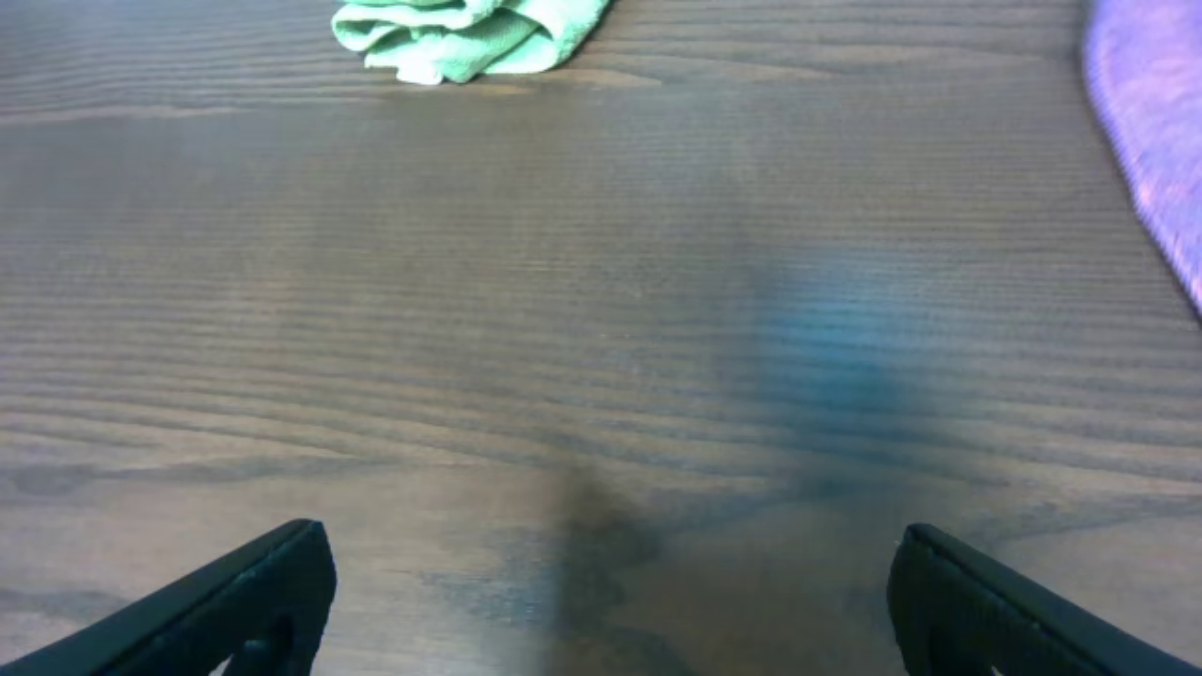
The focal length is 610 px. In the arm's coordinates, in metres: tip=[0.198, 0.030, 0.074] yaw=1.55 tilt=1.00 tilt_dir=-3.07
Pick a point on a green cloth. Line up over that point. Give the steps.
Green cloth: at (453, 40)
Where the gripper would land: (643, 618)
Error right in the image ~ -0.081 m
Error up in the image ~ 0.245 m
Image right, in the arm's axes = (cos(yaw), sin(yaw)) = (cos(1.55), sin(1.55)) = (0.021, 1.000)
Image up, in the arm's axes = (-sin(yaw), cos(yaw)) = (-1.000, 0.021)
Move = error right * image right + error up * image up = -0.081 * (0.021, 1.000) + 0.245 * (-1.000, 0.021) = (-0.247, -0.076) m
New position = tip + move = (0.198, 0.030) + (-0.247, -0.076) = (-0.049, -0.046) m
Distance to move = sqrt((-0.247)**2 + (-0.076)**2) = 0.258 m
Lined up to begin with (within 0.02 m)? 0.258 >= 0.02, so no
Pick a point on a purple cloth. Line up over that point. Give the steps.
Purple cloth: at (1146, 30)
Where the gripper would land: (643, 618)
Error right in the image ~ 0.213 m
Error up in the image ~ 0.217 m
Image right, in the arm's axes = (cos(yaw), sin(yaw)) = (cos(1.55), sin(1.55)) = (0.021, 1.000)
Image up, in the arm's axes = (-sin(yaw), cos(yaw)) = (-1.000, 0.021)
Move = error right * image right + error up * image up = 0.213 * (0.021, 1.000) + 0.217 * (-1.000, 0.021) = (-0.213, 0.218) m
New position = tip + move = (0.198, 0.030) + (-0.213, 0.218) = (-0.015, 0.248) m
Distance to move = sqrt((-0.213)**2 + 0.218**2) = 0.305 m
Lined up to begin with (within 0.02 m)? 0.305 >= 0.02, so no
